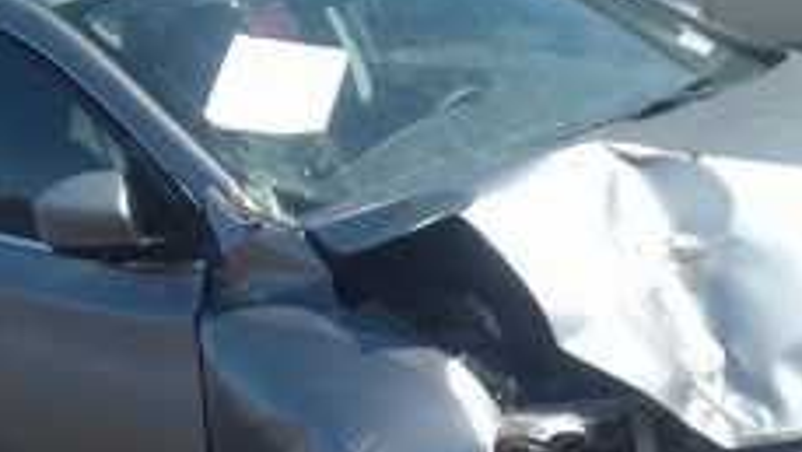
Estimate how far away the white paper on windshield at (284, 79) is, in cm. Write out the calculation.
Opposite edges: (212, 85), (342, 85)
True span ~ 28.6 cm
Span in pixels = 342 - 212 = 130 px
Focal length ~ 1910 px
Distance from the camera = focal length * true span / span in pixels = 1910 * 28.6 / 130 = 420.2 cm
